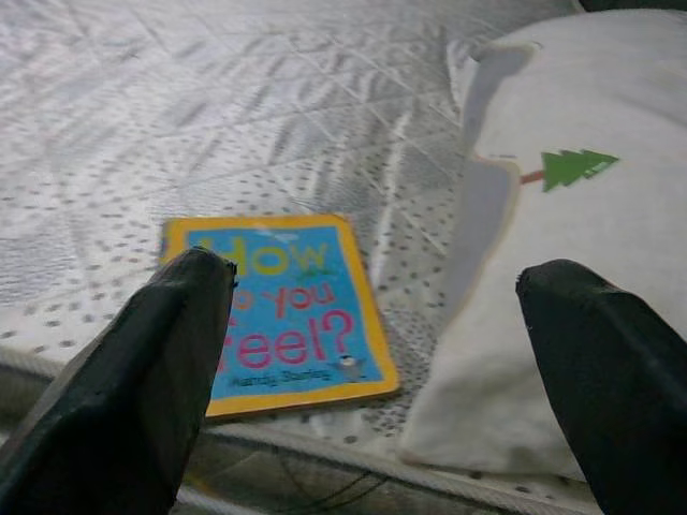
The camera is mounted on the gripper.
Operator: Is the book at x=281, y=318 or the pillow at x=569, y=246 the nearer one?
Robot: the pillow
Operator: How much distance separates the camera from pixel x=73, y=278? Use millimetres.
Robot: around 354 mm
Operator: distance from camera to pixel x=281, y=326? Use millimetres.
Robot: around 333 mm
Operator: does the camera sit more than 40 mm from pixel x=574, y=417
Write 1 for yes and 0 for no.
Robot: 1
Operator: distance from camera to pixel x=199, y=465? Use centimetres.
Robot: around 29.4 cm
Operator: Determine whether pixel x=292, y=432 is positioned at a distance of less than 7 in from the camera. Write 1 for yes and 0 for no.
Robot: 0
